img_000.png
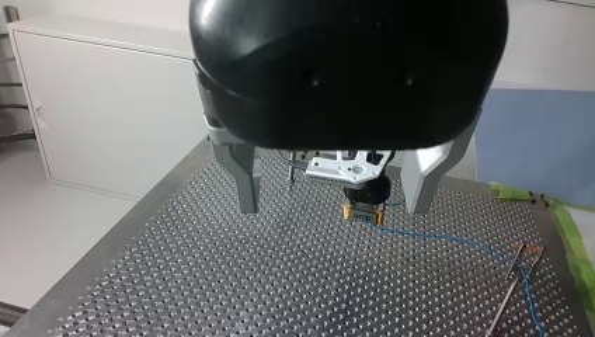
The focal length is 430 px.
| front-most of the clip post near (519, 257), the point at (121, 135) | the clip post near (519, 257) |
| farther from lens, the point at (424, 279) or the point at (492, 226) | the point at (492, 226) |
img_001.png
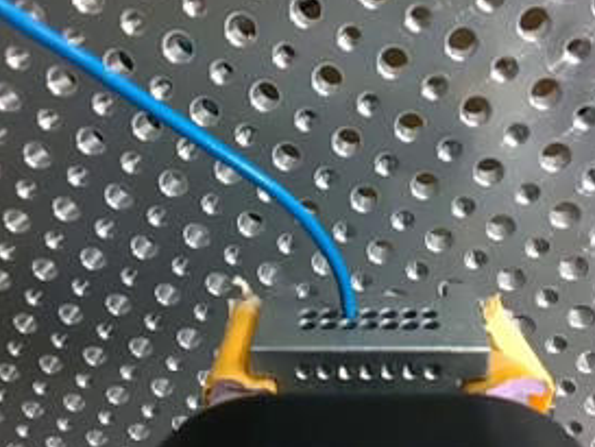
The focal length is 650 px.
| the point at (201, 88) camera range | 0.204 m |
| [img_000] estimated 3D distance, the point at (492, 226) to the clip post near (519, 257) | 0.094 m |
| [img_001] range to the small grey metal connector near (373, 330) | 0.121 m |
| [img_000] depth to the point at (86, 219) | 1.815 m |
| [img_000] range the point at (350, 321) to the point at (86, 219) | 1.549 m |
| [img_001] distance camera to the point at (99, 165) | 0.223 m |
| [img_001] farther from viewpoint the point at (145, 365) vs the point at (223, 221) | the point at (145, 365) |
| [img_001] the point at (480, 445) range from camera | 0.076 m |
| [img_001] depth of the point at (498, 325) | 0.126 m |
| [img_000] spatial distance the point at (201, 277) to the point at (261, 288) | 0.096 m |
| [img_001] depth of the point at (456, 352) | 0.114 m |
